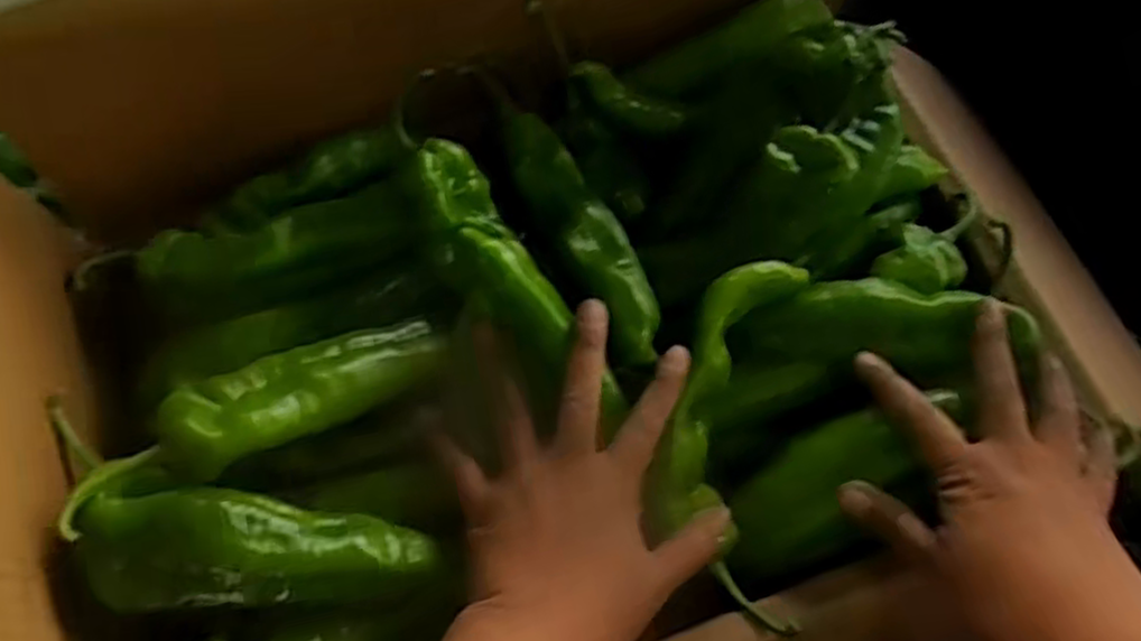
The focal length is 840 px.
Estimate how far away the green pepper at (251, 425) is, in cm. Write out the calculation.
Endpoints: (64, 505), (446, 338)
Real span ≈ 19.7 cm
Apparent span = sqrt((446 - 64)^2 + (505 - 338)^2) = 417 px
Depth = focal length * real span / apparent span = 840 * 19.7 / 417 = 39.7 cm
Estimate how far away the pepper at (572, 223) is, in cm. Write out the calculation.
Endpoints: (511, 109), (656, 358)
Real span ≈ 16.2 cm
Apparent span = sqrt((656 - 511)^2 + (358 - 109)^2) = 288 px
Depth = focal length * real span / apparent span = 840 * 16.2 / 288 = 47.2 cm
